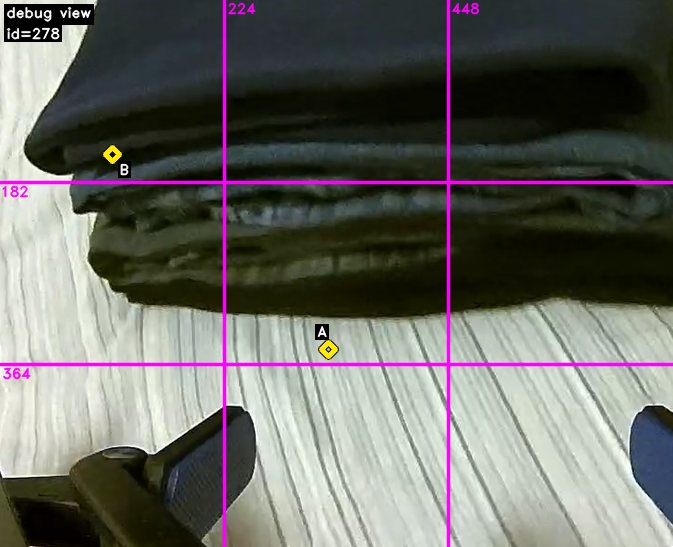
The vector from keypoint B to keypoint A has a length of 14.0 centimetres.
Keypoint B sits 31.6 centimetres from the camera.
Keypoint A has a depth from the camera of 33.5 centimetres.
